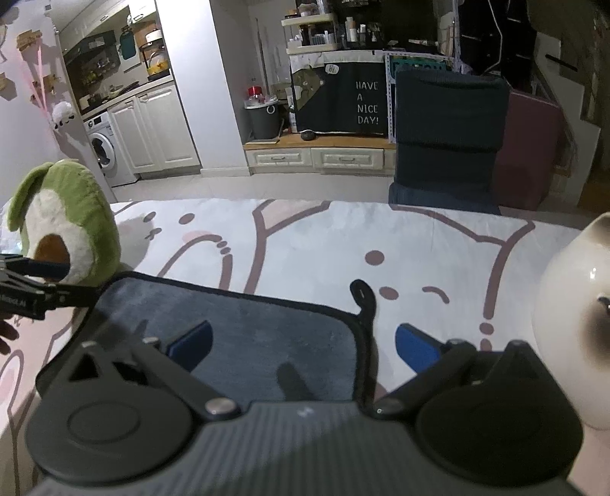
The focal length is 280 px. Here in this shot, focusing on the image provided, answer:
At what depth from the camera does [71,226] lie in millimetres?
253

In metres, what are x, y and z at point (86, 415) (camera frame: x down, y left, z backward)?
(0.035, 0.049, -0.042)

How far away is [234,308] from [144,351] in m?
0.17

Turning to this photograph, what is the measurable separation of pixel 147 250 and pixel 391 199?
78.1 cm

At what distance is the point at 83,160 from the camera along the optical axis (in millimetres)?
833

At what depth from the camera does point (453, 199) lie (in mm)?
852

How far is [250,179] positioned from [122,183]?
157.2 cm

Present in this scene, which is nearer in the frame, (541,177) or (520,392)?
(520,392)

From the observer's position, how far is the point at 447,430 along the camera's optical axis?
0.04 meters

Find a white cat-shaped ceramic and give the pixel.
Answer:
(572,324)

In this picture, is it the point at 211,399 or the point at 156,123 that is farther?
the point at 156,123

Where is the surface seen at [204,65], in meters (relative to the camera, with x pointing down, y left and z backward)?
(-1.307, 0.677, -1.509)

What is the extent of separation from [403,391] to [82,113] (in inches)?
136.01

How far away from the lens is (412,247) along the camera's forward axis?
282 mm

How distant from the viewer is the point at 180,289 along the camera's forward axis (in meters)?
0.27

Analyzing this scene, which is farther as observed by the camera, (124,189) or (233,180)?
(124,189)

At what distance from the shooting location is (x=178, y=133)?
1.98m

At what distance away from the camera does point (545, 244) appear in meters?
0.25
